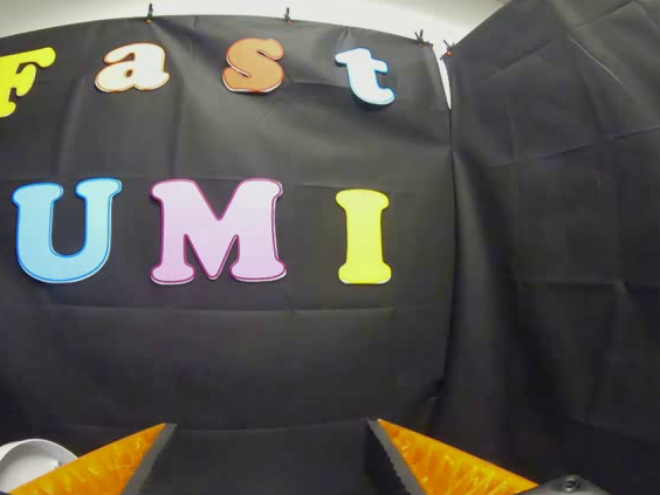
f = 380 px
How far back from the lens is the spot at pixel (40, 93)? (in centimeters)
81

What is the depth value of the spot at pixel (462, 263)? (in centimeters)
113

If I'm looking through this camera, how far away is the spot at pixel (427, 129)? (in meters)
1.17

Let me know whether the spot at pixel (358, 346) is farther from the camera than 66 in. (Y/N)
N

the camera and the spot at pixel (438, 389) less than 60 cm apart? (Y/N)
N

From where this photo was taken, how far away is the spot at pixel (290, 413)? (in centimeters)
98

